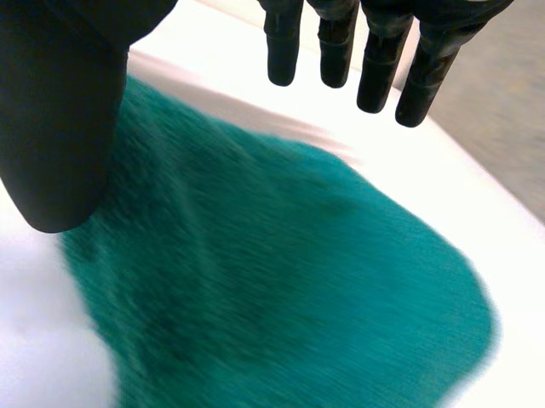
(1) Straight-line distance, the surface at 500,61 to the surface at 433,197? I need it in m. A rough figure will do. Answer in a sentence.
Solution: Taking depth into account, the surface at 500,61 and the surface at 433,197 are 0.45 metres apart.
(2) Work out how far the surface at 475,199 is from the camera's viewpoint. I need it in m. A rough figure will do. Tell me briefly.
Solution: The camera depth at the surface at 475,199 is 0.51 metres.
(3) Which is nearer to us in this shot, the surface at 433,122 or the surface at 534,173? Answer in a sentence.
Solution: Of the surface at 534,173 and the surface at 433,122, the one nearer the lens is the surface at 534,173.
(4) how far away is the surface at 475,199 from the surface at 534,173
I need it in m. A rough figure will do. Answer in a sentence.
Solution: Going straight from the surface at 534,173 to the surface at 475,199 covers 0.20 metres.
